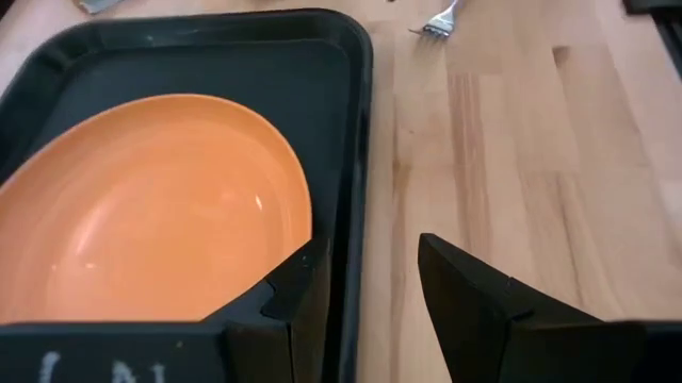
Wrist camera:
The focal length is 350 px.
The side of the image the black tray at (282, 62) must move toward to reach the fork at (439, 27) is the right.
Sliding the black tray at (282, 62) over to the plate at (155, 207) would move it in the image in this vertical direction: down.
Left/right direction to push the plate at (155, 207) to the black tray at (282, 62): right.
Gripper direction (vertical, image) to get away from the fork at (439, 27): down.
